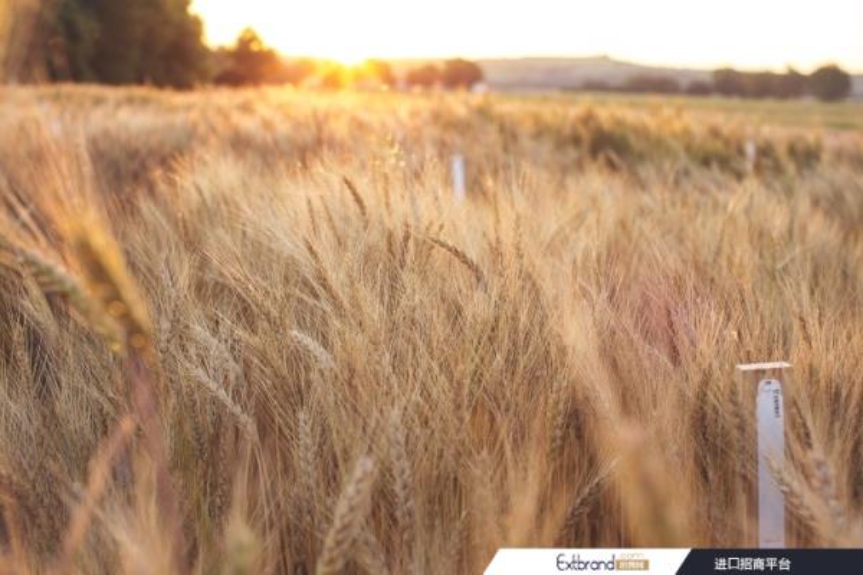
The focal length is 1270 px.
<question>Which is further off, pixel (483,341) or the white marker stake seen at (764,450)?</question>
<answer>pixel (483,341)</answer>
<question>Could you tell me how far apart pixel (483,341) and the white marker stake seen at (764,450) really are?</question>
<answer>1.9 feet</answer>
<question>Camera distance of pixel (745,388)?</question>
<answer>6.5 feet</answer>
<question>Is pixel (74,439) more than 3 feet from where the picture was taken? Return a boolean.</question>
<answer>true</answer>
